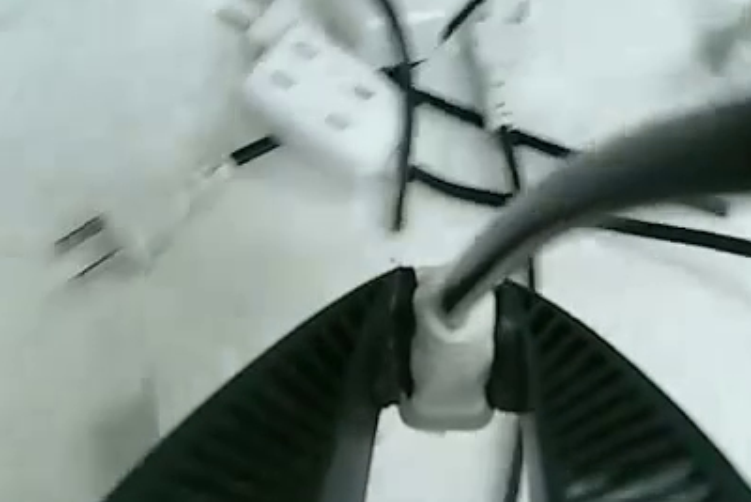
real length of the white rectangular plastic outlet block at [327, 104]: 5 cm
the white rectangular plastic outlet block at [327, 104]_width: 3 cm
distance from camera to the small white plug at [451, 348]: 12 cm
